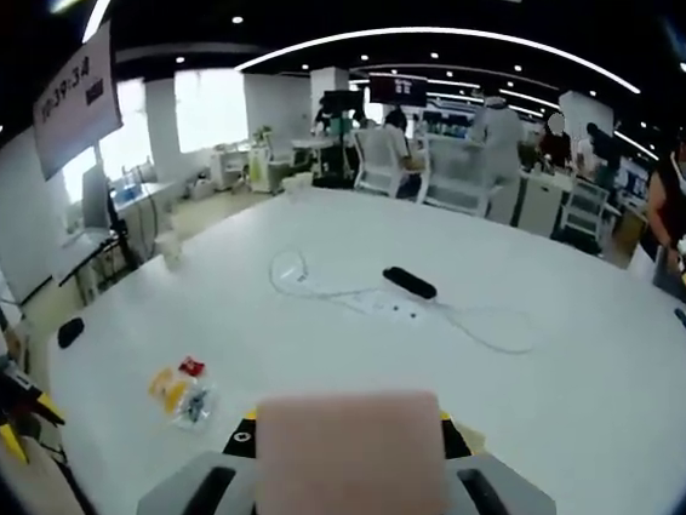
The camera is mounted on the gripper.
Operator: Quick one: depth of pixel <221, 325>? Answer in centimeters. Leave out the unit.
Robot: 40.2
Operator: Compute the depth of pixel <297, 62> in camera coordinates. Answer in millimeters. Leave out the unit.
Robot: 4609
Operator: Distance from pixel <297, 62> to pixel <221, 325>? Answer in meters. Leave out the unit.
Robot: 6.324
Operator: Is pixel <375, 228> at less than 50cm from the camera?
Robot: no
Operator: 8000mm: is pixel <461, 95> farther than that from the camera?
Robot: no
